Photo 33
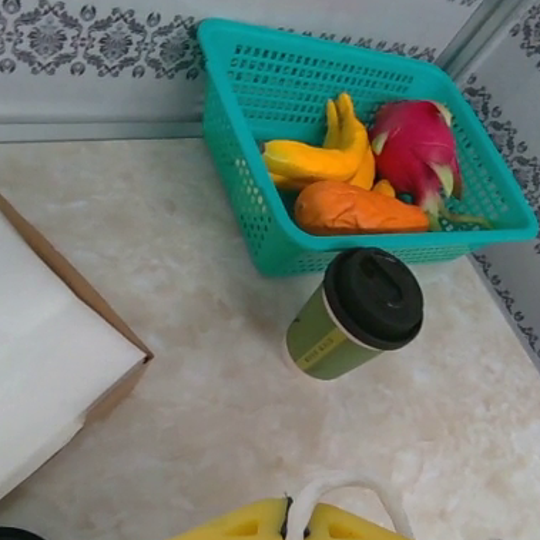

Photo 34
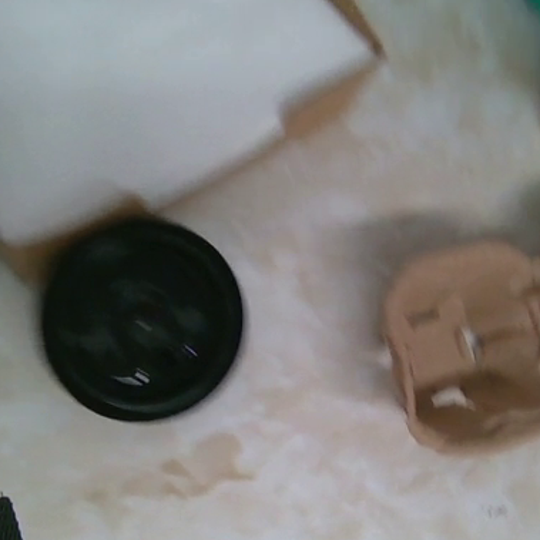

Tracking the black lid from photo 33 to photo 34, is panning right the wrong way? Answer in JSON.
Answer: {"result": "yes"}
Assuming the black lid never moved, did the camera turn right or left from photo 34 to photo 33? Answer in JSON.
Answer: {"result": "left"}
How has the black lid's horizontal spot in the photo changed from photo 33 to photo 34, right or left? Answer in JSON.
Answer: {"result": "left"}
